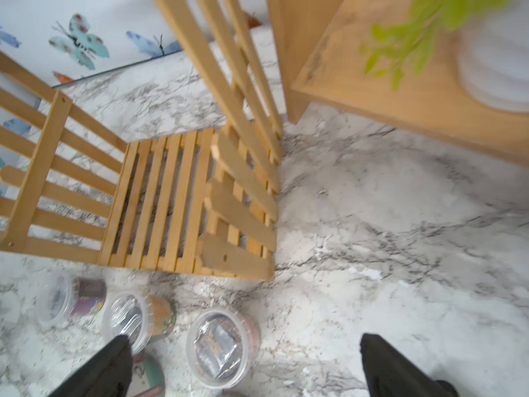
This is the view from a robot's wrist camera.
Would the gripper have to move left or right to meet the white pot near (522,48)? right
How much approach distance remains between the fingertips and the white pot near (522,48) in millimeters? 105mm
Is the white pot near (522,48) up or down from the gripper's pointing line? up
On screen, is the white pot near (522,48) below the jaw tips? no
